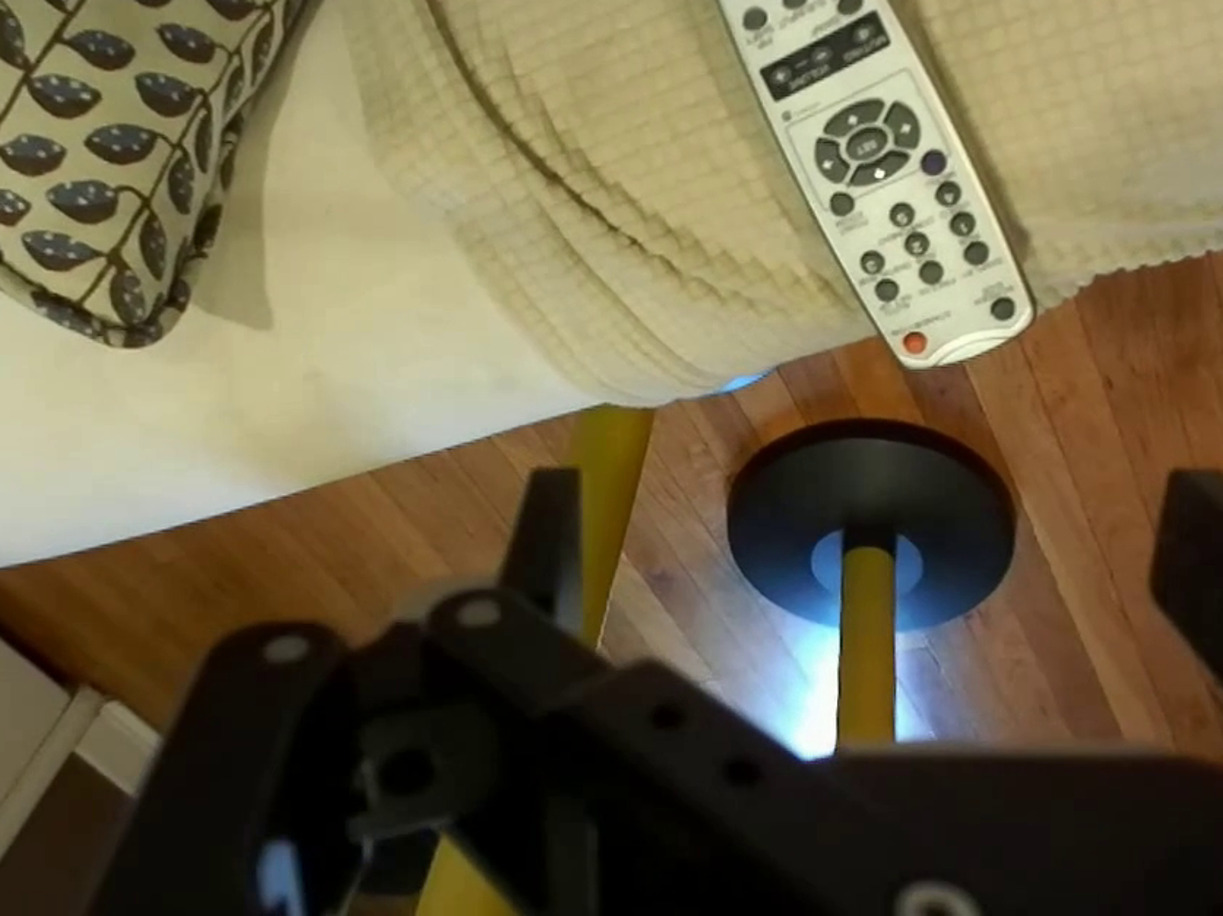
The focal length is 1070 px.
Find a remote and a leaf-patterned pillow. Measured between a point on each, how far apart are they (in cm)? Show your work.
Remote: at (870, 143), depth ≈ 29.6 cm
Leaf-patterned pillow: at (6, 22), depth ≈ 31.5 cm
Gap across the image ≈ 25.3 cm
Depth gap = 31.5 - 29.6 = 1.9 cm
Distance = √(gap across the image² + depth gap²) = √(25.3² + 1.9²) = 25.4 cm
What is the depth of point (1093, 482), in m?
1.205
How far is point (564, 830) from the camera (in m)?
0.097
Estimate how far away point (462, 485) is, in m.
1.412
